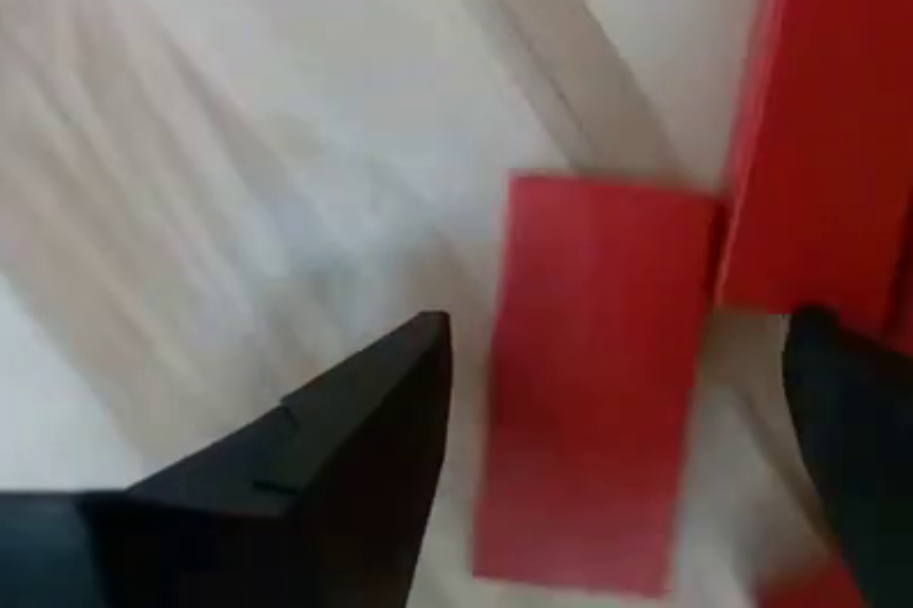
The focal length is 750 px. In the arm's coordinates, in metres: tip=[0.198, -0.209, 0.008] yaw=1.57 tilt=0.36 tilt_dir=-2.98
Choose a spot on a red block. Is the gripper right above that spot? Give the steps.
Red block: at (588, 372)
Spot straight below the gripper: (621, 349)
Gap right in the picture ≈ -0.005 m
Gap up in the picture ≈ -0.002 m
Picture right, in the arm's axes = (cos(yaw), sin(yaw)) = (cos(1.57), sin(1.57)) = (0.001, 1.000)
Picture up, in the arm's axes = (-sin(yaw), cos(yaw)) = (-1.000, 0.001)
Move = gap right · picture right + gap up · picture up = -0.005 · (0.001, 1.000) + (-0.002) · (-1.000, 0.001) = (0.002, -0.005) m
Goal = tip + move = (0.198, -0.209) + (0.002, -0.005) = (0.200, -0.214) m
Length of the move = √(0.002² + (-0.005)²) = 0.005 m
Lined up (within 0.02 m)? 0.005 < 0.02, so yes
